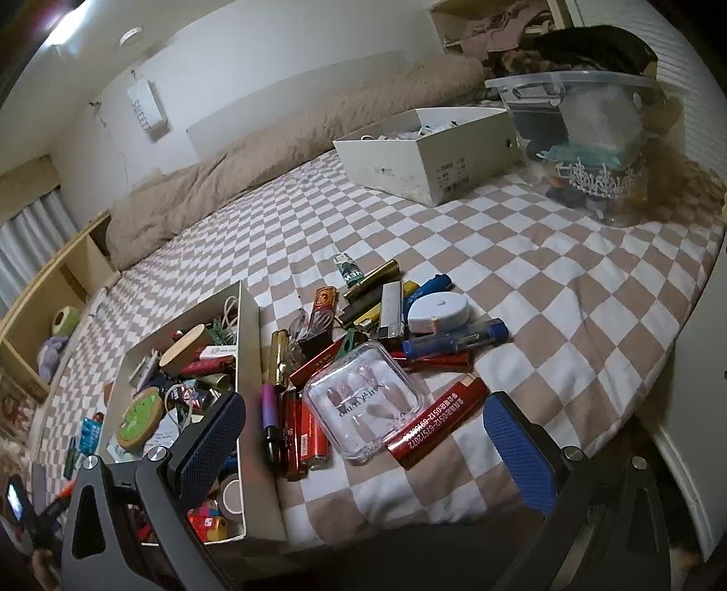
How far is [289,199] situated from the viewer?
2.231 ft

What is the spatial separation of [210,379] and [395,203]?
39.8cm

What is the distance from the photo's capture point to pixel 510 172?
16.59 inches

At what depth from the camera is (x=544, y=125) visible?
26.3 centimetres

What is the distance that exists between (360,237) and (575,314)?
311 mm

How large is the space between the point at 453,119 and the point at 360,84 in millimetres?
738

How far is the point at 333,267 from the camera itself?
378 mm

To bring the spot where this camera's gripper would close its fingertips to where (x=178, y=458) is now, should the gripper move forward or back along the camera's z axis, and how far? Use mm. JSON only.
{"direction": "back", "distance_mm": 67}

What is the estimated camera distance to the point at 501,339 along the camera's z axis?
0.20m

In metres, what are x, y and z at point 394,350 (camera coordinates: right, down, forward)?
(0.024, 0.031, 0.233)

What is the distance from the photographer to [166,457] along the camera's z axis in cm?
6.0

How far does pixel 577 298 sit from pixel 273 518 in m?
0.30

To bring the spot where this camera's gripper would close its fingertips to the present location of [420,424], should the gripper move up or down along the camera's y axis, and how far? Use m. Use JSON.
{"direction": "down", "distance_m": 0.037}

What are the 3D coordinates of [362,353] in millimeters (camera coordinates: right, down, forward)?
(-3, 32, 222)

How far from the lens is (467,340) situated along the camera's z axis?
0.670 feet

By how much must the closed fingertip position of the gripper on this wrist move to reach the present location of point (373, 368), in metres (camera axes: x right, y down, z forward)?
(0.005, 0.006, 0.085)

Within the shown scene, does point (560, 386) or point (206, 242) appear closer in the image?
point (560, 386)

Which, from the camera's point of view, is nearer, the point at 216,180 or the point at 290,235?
the point at 290,235

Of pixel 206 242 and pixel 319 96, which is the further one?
pixel 319 96

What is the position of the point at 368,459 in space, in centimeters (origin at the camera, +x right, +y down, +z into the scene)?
(0.2, 10.2, 17.8)

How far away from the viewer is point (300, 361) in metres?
0.25

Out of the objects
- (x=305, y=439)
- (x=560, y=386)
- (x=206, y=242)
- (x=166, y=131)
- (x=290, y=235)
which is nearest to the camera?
(x=560, y=386)

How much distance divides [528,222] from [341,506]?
37.1cm

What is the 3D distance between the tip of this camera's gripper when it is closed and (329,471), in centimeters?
9.8

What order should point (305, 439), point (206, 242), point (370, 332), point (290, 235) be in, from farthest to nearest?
point (206, 242) > point (290, 235) > point (370, 332) > point (305, 439)

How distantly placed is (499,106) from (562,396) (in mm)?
1153

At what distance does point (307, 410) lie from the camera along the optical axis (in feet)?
0.71
